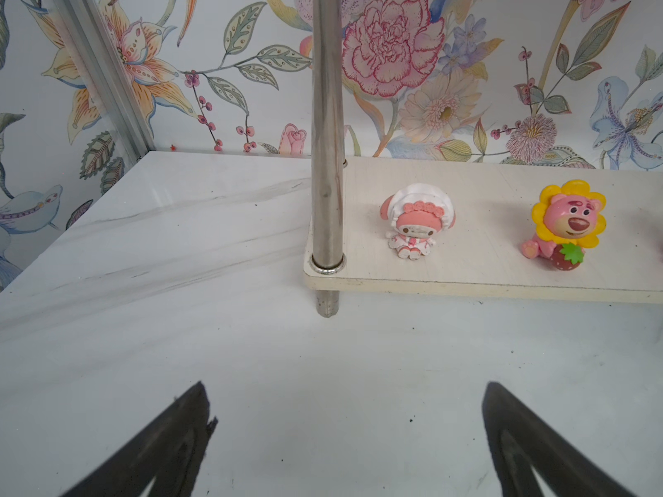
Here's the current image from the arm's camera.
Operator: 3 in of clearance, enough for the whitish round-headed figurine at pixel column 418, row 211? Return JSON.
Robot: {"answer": true}
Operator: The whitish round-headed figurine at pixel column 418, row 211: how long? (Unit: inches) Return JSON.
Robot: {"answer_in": 2.5}
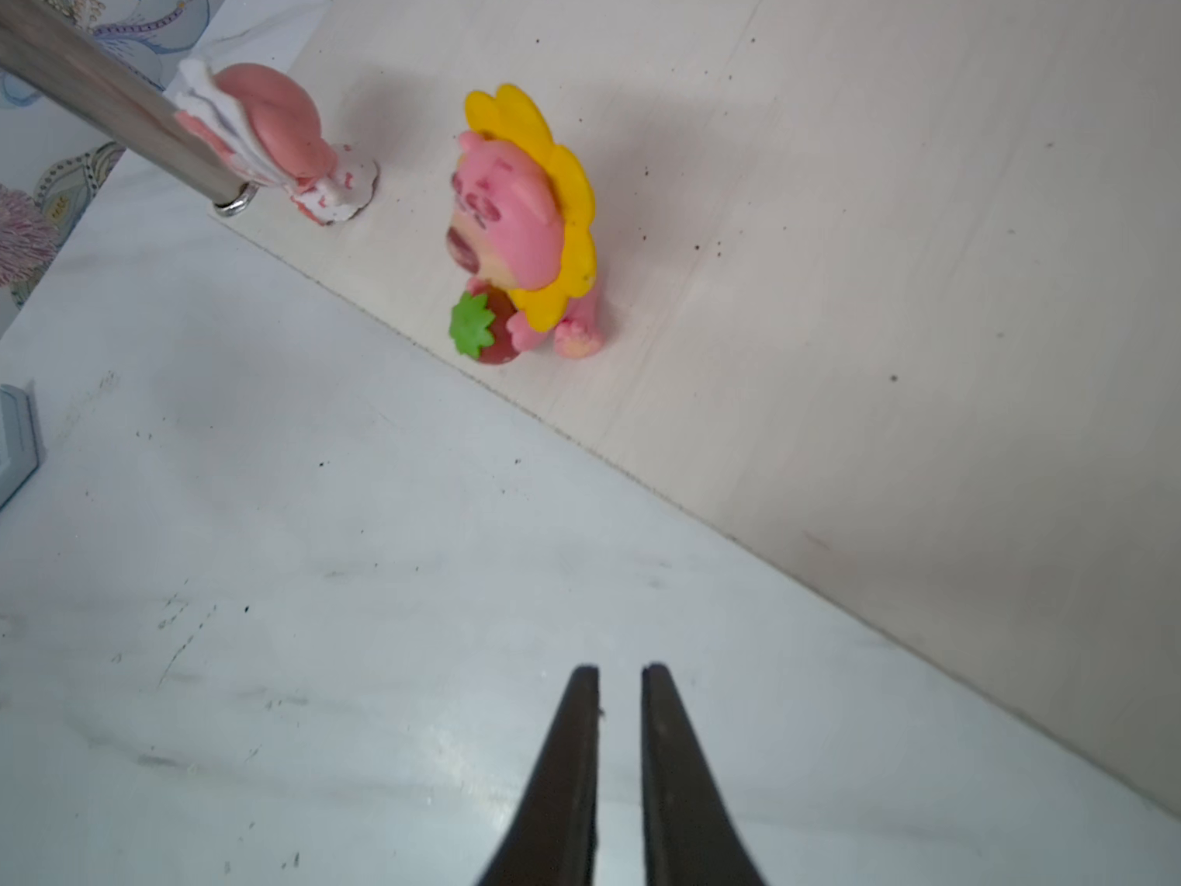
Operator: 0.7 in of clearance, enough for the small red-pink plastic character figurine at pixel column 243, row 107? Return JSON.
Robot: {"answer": false}
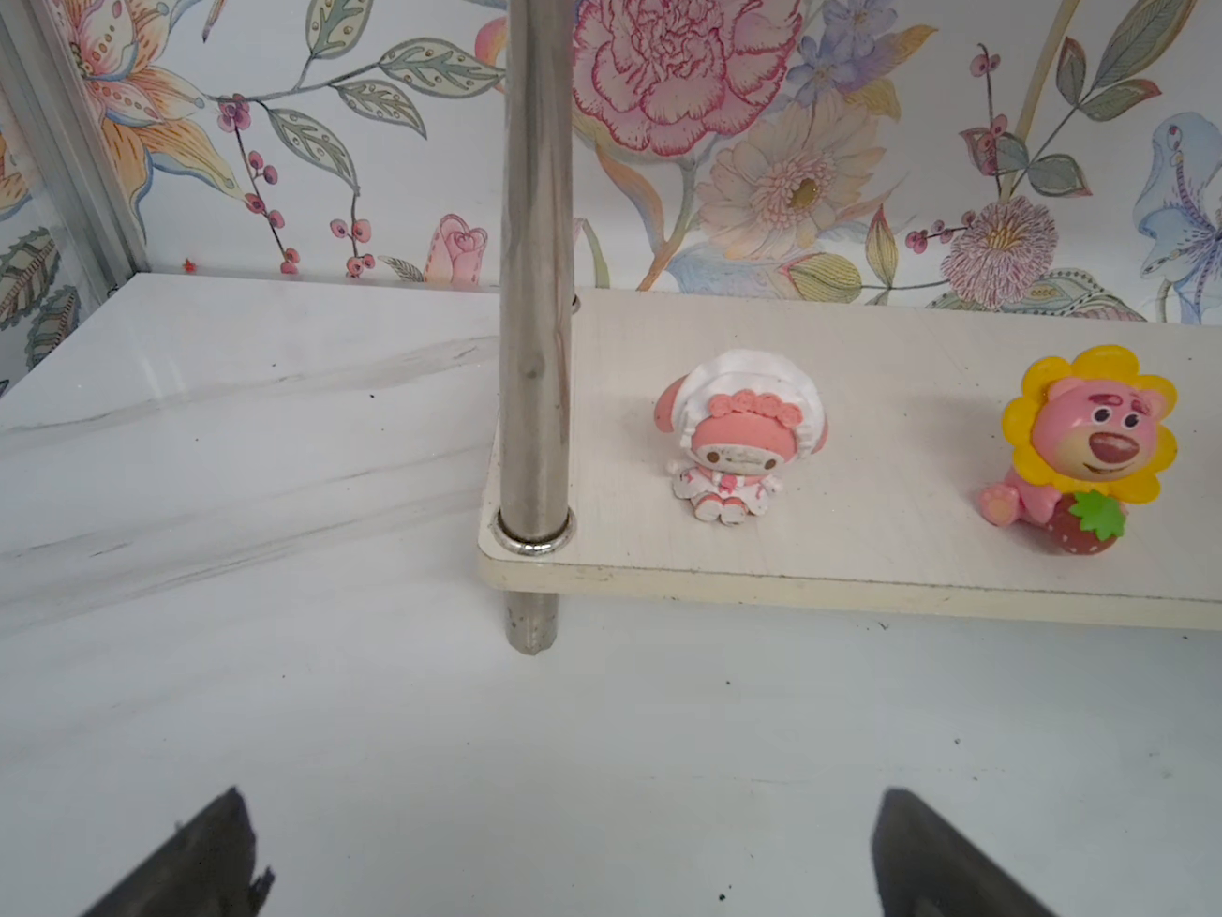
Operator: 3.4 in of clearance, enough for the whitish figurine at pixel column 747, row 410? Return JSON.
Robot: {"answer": true}
